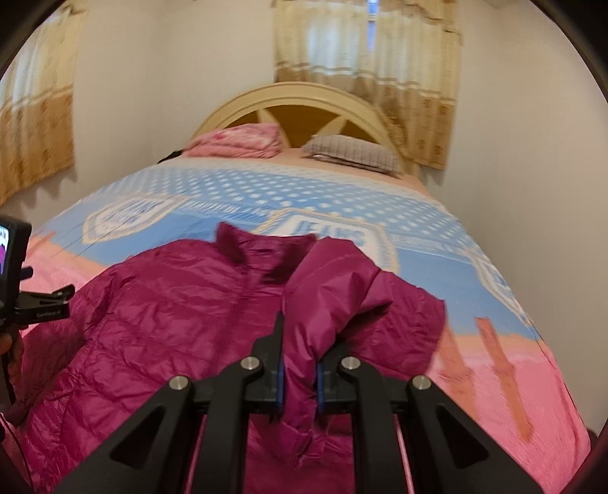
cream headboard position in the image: (296, 102)
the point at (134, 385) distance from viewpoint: 6.2in
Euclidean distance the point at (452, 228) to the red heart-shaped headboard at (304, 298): not in view
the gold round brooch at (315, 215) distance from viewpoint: no gold round brooch in view
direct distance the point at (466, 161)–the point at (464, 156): 1.7in
